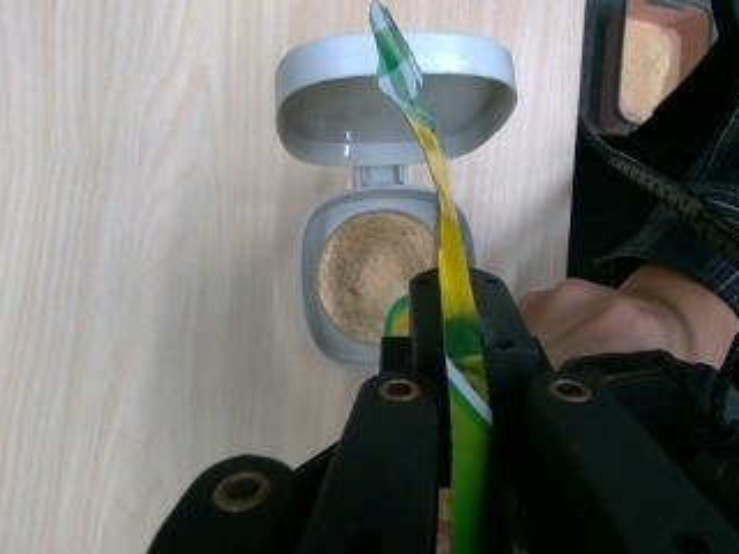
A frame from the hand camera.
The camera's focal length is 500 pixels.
Check whether the distance from the camera to the spot at pixel 88,504 exceeds 0.7 metres. Write 1 for yes and 0 for no. Answer: 0
what's the real distance the spot at pixel 677,169 to the spot at pixel 594,84
Answer in a sentence. Answer: The vector from the spot at pixel 677,169 to the spot at pixel 594,84 has a length of 0.588 metres.
Which one is more distant from the lens: the spot at pixel 594,84 or the spot at pixel 213,141? Answer in a sentence. Answer: Of the spot at pixel 594,84 and the spot at pixel 213,141, the more distant from the viewpoint is the spot at pixel 594,84.
The spot at pixel 132,255 vs the spot at pixel 677,169: is the first one nearer the camera? Write 1 for yes and 0 for no. Answer: 1
Let me know the depth of the spot at pixel 560,312. Answer in a sentence. Answer: The depth at the spot at pixel 560,312 is 0.224 metres.
